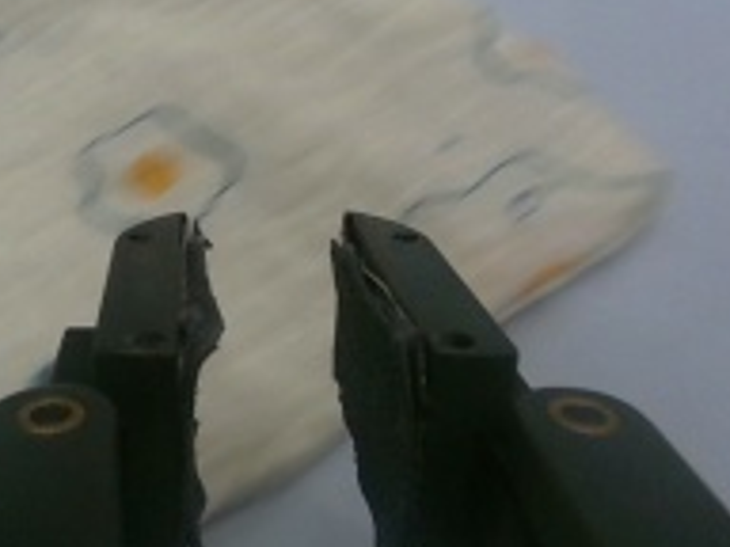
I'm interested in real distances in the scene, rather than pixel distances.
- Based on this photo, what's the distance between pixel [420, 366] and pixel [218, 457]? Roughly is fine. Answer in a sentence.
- The 3D distance between pixel [420, 366] and pixel [218, 457] comes to 0.07 m.
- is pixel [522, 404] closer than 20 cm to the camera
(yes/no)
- Yes.
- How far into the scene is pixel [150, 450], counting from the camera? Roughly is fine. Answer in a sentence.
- Looking through the camera, pixel [150, 450] is about 0.08 m away.
